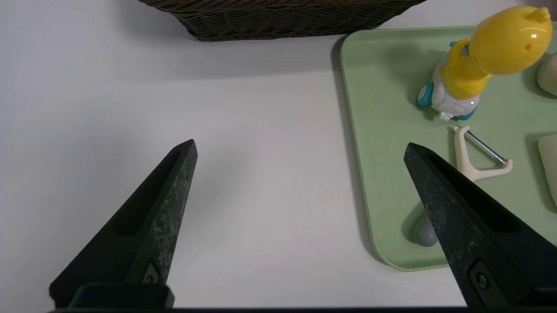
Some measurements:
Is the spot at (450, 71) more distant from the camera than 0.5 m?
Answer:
nope
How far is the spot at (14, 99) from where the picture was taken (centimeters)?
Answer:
29.7 cm, roughly.
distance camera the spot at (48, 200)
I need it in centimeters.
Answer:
Depth: 27.2 cm.
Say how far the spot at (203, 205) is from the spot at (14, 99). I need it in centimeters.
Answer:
My estimate is 23.5 cm.
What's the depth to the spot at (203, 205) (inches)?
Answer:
I'd estimate 11.0 in.
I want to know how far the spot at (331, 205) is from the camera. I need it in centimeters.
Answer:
About 28.7 cm.
